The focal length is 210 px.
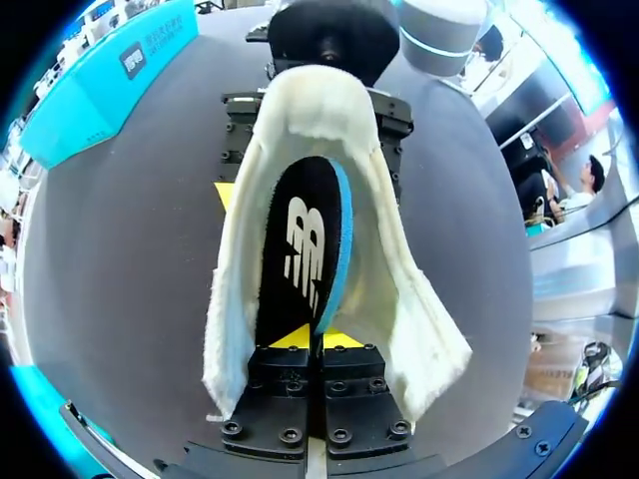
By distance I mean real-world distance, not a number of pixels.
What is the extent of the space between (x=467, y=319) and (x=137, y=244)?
340mm

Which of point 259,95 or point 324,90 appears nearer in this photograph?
point 324,90

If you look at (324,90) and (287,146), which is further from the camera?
(287,146)

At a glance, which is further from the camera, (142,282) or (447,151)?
(447,151)

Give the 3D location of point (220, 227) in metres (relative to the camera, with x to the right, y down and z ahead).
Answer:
(-0.080, -0.014, 0.160)

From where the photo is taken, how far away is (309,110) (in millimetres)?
72

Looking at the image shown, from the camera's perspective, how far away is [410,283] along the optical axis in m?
0.080

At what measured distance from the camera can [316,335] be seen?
0.090 metres

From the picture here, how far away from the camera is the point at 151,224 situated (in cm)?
14.9

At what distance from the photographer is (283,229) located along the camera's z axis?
9.6 centimetres

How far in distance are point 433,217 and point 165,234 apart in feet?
0.846

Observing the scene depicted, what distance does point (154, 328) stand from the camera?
0.426 ft

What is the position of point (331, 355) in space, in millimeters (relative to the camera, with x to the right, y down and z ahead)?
(6, 46, 78)

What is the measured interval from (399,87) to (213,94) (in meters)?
0.273

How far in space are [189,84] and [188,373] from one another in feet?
1.151

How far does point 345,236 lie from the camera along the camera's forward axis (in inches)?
3.13

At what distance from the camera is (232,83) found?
0.656 feet

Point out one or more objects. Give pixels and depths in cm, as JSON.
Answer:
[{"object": "black insole", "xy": [301, 250], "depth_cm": 9.7}]
